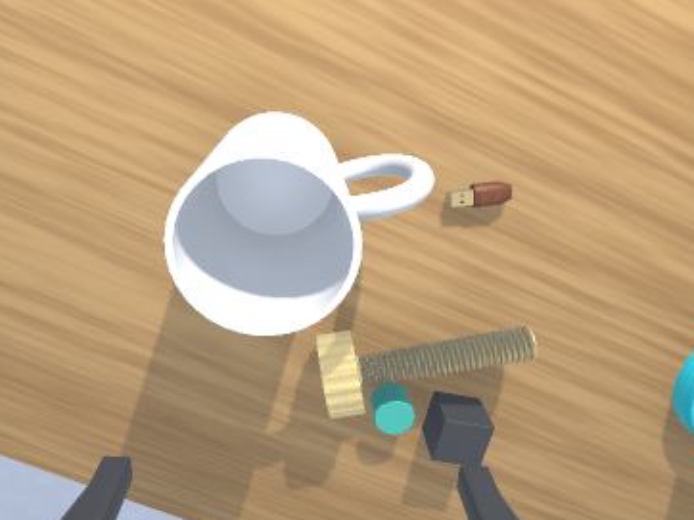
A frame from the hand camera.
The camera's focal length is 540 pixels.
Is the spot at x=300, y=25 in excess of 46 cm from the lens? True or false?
false
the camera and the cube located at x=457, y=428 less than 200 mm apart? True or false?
false
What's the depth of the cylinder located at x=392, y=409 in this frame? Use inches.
about 13.2 in
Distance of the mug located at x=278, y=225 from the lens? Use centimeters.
about 30.4 cm
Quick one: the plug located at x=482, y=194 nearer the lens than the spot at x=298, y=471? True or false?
true
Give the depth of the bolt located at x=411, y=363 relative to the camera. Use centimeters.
about 31.4 cm
